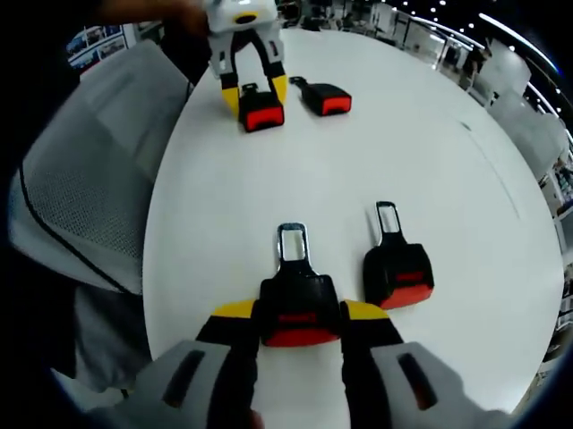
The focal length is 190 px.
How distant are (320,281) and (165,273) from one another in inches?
5.21

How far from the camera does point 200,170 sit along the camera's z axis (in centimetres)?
18.5

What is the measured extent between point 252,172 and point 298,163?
48 mm

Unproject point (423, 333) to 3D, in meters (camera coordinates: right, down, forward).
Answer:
(0.112, 0.097, 0.110)

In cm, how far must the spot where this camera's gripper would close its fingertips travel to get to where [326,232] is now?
6.3

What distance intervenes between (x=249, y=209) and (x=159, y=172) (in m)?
0.137

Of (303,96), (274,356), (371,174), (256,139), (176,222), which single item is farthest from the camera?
(303,96)

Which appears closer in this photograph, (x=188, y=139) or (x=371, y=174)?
(x=371, y=174)

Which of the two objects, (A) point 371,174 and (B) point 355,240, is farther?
(A) point 371,174

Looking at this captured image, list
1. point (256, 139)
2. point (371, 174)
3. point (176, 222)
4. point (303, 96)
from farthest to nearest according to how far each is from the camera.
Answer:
1. point (303, 96)
2. point (256, 139)
3. point (371, 174)
4. point (176, 222)

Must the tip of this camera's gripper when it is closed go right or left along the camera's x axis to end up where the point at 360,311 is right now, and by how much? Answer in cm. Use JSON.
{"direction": "right", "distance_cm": 3.3}

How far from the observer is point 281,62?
185mm

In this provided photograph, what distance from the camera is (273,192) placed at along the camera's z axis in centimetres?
17.0

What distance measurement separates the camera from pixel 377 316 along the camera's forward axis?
0.081 meters

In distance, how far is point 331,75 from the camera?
0.998 feet

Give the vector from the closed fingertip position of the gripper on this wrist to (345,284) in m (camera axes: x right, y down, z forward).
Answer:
(0.036, -0.013, 0.009)

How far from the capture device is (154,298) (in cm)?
12.5

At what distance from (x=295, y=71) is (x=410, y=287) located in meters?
0.426

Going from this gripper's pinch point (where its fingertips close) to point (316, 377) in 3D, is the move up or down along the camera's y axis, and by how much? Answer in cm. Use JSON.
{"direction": "down", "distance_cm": 5.3}

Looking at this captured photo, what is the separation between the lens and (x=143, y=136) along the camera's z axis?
194 millimetres

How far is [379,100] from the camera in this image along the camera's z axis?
0.853ft

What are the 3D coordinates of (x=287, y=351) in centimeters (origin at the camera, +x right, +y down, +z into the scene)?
(-0.3, 9.4, 11.2)

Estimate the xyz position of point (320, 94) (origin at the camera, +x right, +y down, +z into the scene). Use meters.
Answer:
(0.036, -0.163, 0.204)

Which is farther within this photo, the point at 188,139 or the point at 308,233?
the point at 188,139

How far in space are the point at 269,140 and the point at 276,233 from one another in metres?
0.114

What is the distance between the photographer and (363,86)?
287 millimetres

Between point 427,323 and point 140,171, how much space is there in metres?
0.360
